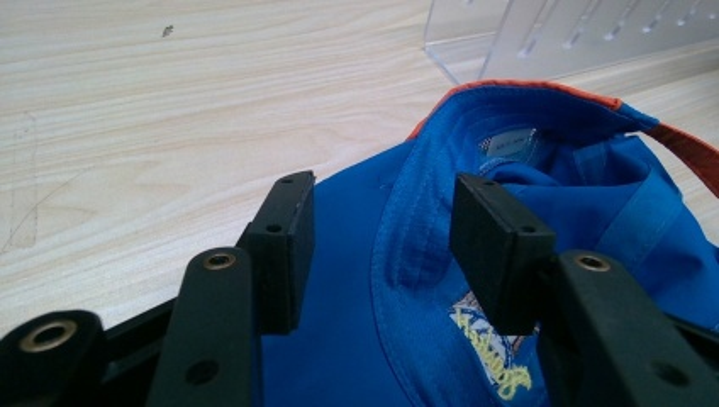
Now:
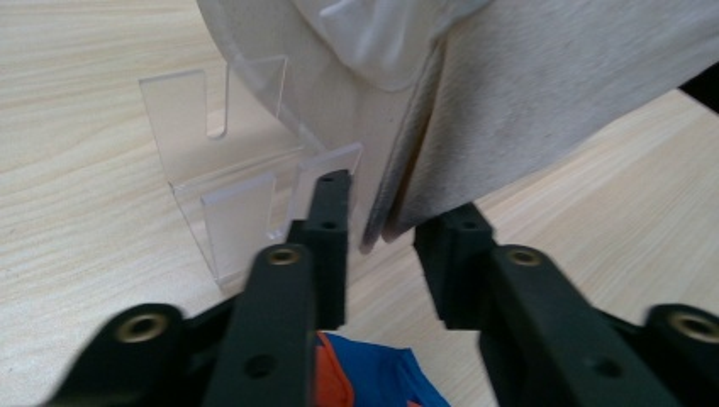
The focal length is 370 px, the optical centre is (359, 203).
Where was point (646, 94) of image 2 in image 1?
out of view
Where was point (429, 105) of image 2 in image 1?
out of view
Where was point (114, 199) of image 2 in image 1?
[389, 48]
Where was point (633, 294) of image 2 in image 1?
out of view
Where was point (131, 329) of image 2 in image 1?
on the gripper
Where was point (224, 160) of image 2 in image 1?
[459, 29]
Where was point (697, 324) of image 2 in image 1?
on the gripper
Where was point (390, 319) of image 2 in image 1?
hidden
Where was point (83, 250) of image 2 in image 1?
[380, 70]
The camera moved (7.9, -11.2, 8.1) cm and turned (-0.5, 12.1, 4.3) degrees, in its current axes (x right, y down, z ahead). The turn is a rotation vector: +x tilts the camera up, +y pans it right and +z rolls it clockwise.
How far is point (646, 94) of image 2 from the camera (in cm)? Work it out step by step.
In image 1: out of view, so can't triangulate
Depth by eye ≈ 8.3 cm
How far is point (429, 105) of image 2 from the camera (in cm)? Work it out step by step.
In image 1: out of view, so can't triangulate
Depth by eye ≈ 7.6 cm
